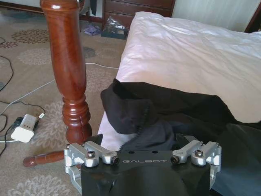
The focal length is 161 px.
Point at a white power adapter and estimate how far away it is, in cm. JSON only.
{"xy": [24, 127], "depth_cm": 95.9}
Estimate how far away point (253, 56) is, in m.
0.91
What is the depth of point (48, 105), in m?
1.27
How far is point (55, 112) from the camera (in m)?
1.23
